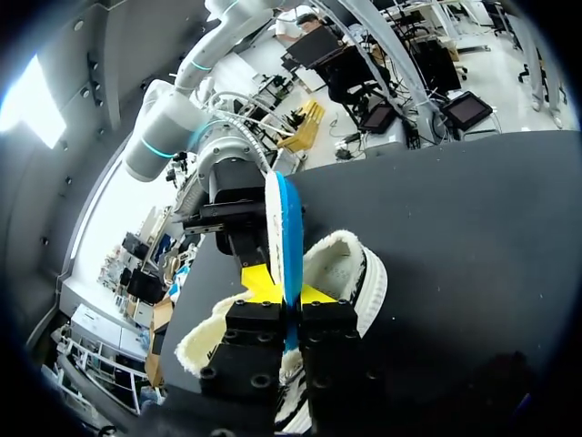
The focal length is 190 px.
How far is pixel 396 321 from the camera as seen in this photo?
5.00 inches

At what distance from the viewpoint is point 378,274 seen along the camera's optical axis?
13.3 centimetres

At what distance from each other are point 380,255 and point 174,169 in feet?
6.958

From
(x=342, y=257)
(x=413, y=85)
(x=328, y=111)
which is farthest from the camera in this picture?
(x=328, y=111)

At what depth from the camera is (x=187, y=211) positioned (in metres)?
1.096

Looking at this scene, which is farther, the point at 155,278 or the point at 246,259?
the point at 155,278

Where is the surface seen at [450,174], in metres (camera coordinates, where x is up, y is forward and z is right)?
(0.042, 0.153, 0.171)

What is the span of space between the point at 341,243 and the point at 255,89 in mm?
6525

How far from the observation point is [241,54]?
470.8 centimetres

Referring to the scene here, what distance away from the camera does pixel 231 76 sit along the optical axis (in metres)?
4.657

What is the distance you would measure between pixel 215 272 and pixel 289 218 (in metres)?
0.382

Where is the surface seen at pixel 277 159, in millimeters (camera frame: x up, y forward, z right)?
(517, 1802, -144)

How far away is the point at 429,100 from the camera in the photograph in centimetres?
65.9

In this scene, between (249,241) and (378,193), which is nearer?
(249,241)

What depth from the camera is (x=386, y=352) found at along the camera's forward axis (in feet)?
0.377

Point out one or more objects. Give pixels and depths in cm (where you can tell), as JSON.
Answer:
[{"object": "shoe", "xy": [350, 269]}, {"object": "insole", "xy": [284, 228], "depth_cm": 9.2}]

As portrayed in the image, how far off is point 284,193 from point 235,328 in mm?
69

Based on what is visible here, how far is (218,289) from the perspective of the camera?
1.155ft
